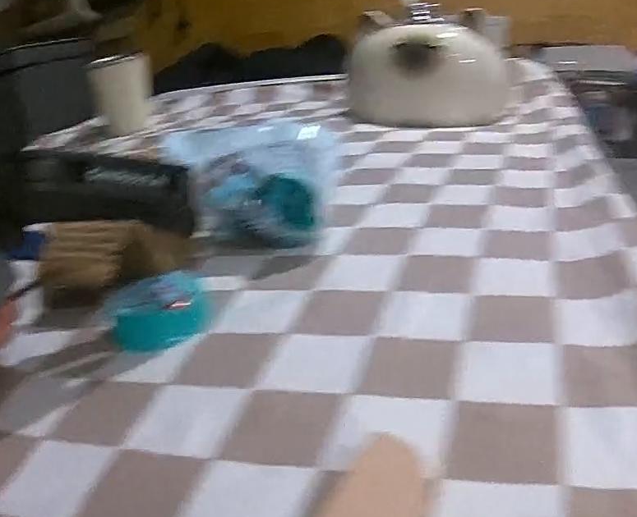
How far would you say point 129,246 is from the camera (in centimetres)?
31.7

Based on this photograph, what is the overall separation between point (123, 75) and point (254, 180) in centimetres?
50.8

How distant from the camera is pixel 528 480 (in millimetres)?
170

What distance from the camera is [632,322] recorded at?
236mm

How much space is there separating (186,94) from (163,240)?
2.034 feet

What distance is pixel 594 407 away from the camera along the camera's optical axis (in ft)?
0.639

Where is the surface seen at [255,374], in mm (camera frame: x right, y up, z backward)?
(-26, -46, -242)

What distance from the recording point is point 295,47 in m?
1.601

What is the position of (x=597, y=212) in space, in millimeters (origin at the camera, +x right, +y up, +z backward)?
(165, 33, -343)

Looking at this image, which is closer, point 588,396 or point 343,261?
point 588,396

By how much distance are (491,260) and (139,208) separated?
176 millimetres

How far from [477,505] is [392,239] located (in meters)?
0.202

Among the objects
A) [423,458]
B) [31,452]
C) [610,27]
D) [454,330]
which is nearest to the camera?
[423,458]

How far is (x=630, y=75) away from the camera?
110.5 centimetres

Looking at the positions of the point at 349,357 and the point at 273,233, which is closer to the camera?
the point at 349,357

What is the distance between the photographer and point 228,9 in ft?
5.262

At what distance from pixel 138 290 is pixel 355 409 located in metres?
0.132

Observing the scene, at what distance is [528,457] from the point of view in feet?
0.586

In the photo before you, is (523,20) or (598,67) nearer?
(598,67)

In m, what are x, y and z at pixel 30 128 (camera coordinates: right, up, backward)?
(-0.767, 0.377, -1.493)

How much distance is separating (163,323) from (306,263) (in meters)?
0.093

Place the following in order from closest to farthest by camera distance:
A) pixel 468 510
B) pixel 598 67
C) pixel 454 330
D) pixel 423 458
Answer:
pixel 468 510, pixel 423 458, pixel 454 330, pixel 598 67

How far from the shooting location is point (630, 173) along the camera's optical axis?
3.533 ft
